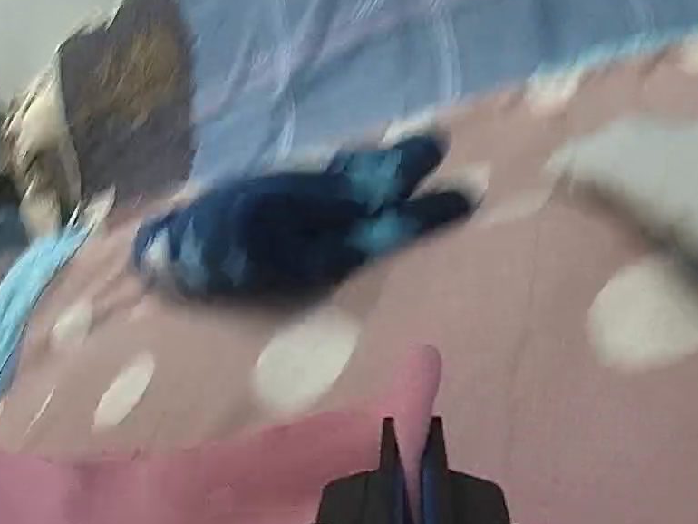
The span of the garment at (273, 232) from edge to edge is 8.0 cm.
